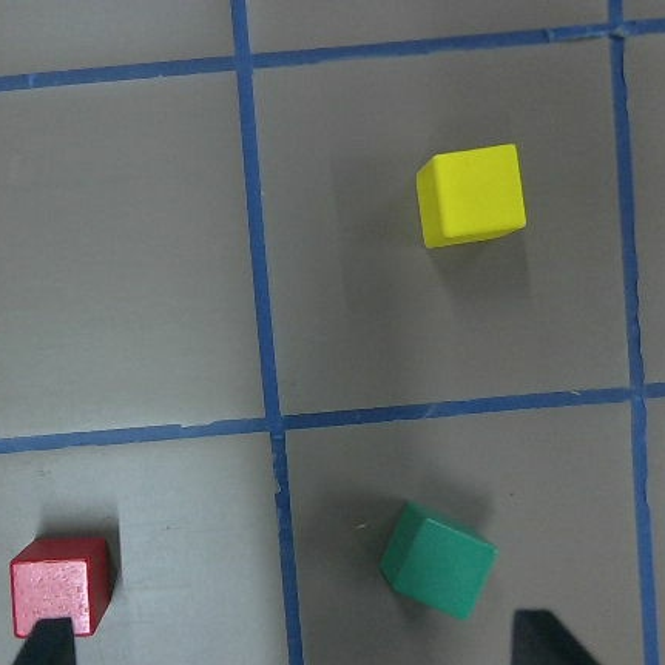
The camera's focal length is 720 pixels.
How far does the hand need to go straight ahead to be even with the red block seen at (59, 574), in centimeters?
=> 26.6
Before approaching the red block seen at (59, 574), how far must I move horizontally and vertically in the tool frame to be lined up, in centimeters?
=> left: 12.0; down: 9.6
